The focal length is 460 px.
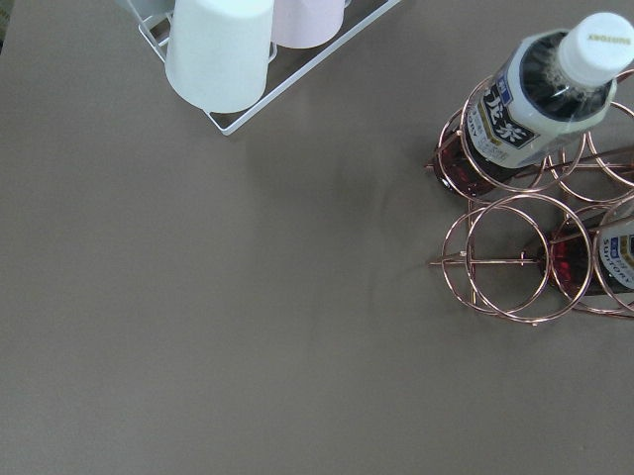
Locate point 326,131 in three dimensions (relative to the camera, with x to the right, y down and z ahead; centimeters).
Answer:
(0.8, -10.3, 43.3)

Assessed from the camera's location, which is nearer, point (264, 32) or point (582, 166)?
point (264, 32)

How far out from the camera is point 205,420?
0.413 metres

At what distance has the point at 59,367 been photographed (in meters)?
0.417

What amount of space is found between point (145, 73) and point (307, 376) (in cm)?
32.3

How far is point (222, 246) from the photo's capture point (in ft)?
1.396

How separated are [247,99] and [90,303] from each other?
0.236 meters

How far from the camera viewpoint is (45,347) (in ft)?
1.374

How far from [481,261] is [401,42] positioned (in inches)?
8.70

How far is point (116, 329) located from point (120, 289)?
36mm

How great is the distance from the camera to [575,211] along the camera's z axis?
1.393 feet

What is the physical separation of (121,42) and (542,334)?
480 millimetres

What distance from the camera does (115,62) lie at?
440mm

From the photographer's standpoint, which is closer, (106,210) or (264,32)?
(264,32)

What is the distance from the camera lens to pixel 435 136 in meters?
0.433

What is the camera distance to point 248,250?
0.425 m

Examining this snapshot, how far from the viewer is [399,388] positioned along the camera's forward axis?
0.414 meters

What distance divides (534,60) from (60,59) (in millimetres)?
418

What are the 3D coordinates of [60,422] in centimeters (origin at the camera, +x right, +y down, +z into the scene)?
(-23.1, 16.4, 41.3)

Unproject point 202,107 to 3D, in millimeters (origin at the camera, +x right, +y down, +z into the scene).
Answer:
(-90, -104, 361)

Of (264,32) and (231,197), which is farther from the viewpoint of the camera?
(231,197)
